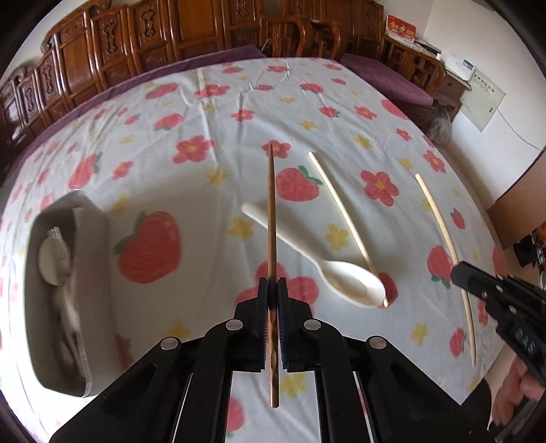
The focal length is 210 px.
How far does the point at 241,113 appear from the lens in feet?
0.936

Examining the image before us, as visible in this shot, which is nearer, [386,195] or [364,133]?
[386,195]

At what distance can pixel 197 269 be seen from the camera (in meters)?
0.179

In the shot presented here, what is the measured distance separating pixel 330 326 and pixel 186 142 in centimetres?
27.6

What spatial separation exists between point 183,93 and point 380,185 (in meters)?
0.389

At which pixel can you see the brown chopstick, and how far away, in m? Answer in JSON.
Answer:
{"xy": [272, 218], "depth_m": 0.154}

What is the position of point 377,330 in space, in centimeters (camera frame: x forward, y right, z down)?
(15.9, 9.6, 9.0)

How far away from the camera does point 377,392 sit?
4.6 cm

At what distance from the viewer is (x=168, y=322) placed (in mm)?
155

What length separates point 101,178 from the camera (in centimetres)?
22.4

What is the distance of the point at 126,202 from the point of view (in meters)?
0.207

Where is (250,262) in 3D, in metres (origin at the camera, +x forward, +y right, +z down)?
(0.184, -0.019, 0.027)

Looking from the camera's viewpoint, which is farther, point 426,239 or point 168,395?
point 426,239

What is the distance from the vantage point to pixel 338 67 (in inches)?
17.02

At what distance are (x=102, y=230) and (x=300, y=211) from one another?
8.62 inches

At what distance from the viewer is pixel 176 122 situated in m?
0.274

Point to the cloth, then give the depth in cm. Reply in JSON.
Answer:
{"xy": [212, 112], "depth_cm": 28.5}

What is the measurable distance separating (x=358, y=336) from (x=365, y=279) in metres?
0.051
